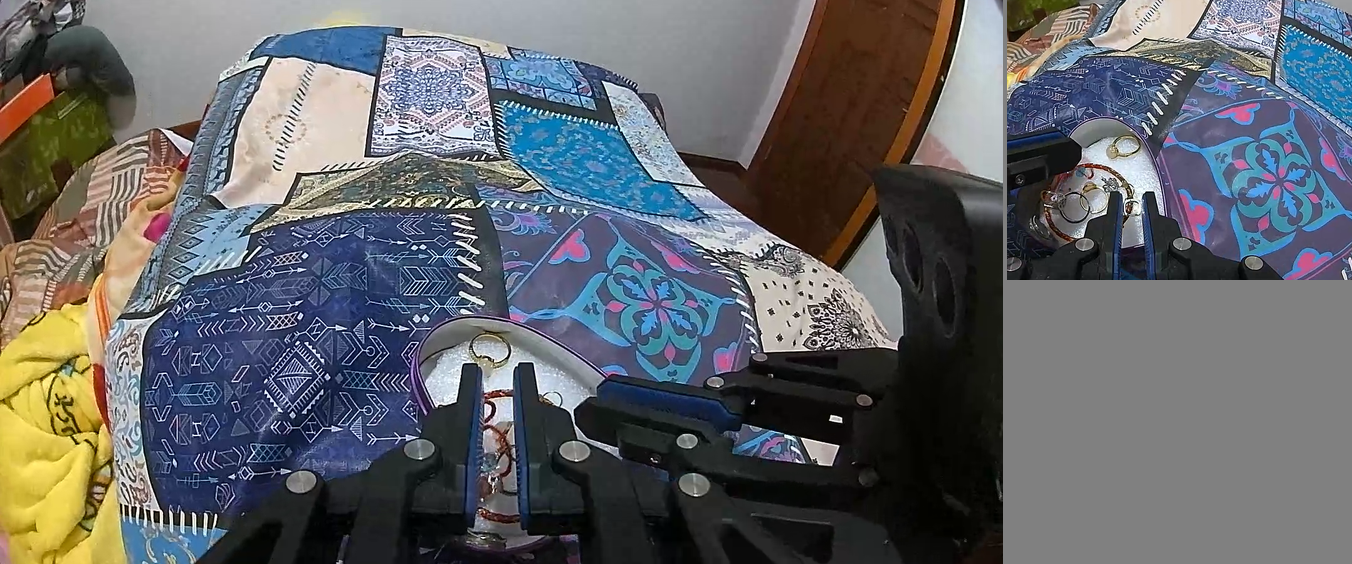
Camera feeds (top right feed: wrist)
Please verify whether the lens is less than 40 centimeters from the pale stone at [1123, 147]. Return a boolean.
True

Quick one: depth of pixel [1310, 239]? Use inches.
About 5.2 inches

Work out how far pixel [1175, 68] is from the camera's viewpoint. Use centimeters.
About 22.6 centimeters

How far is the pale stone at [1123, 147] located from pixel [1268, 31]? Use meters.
About 0.423 meters

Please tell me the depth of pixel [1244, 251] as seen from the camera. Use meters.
About 0.138 meters

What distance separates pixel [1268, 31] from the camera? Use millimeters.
About 427 millimeters

